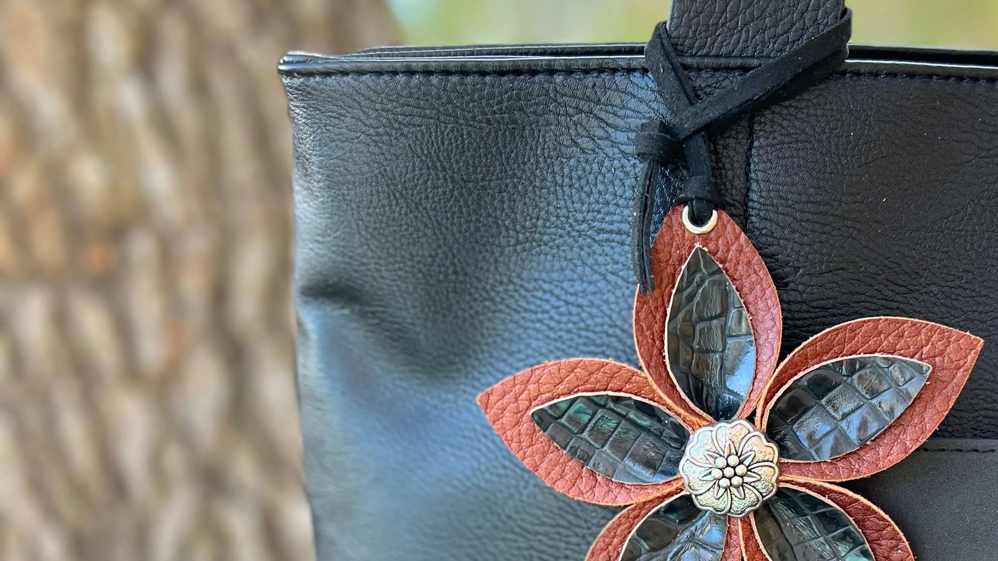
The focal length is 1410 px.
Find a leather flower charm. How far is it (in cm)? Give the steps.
Position in the image: (736, 457)
Edge pixels: (558, 490), (958, 394)
Apparent size = √((958 − 558)² + (490 − 394)²) = 411 px
True size ≈ 9.5 cm
Distance = focal length × true size / apparent size = 1410 × 9.5 / 411 = 32.6 cm
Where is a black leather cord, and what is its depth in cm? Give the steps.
Position in the image: (711, 116)
Edge pixels: (634, 267), (844, 10)
Apparent size = √((844 − 634)² + (267 − 10)²) = 332 px
True size ≈ 7.6 cm
Distance = focal length × true size / apparent size = 1410 × 7.6 / 332 = 32.3 cm
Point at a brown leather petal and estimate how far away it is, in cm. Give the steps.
Position in the image: (881, 341)
Edge pixels: (760, 427), (980, 338)
Apparent size = √((980 − 760)² + (427 − 338)²) = 237 px
True size ≈ 5.4 cm
Distance = focal length × true size / apparent size = 1410 × 5.4 / 237 = 32.1 cm
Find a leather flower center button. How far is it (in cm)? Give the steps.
Position in the image: (731, 468)
Edge pixels: (681, 463), (779, 472)
Apparent size = √((779 − 681)² + (472 − 463)²) = 98 px
True size ≈ 2.2 cm
Distance = focal length × true size / apparent size = 1410 × 2.2 / 98 = 31.7 cm
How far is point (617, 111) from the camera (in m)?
0.337
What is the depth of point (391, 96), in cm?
34.4
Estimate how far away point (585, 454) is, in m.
0.328
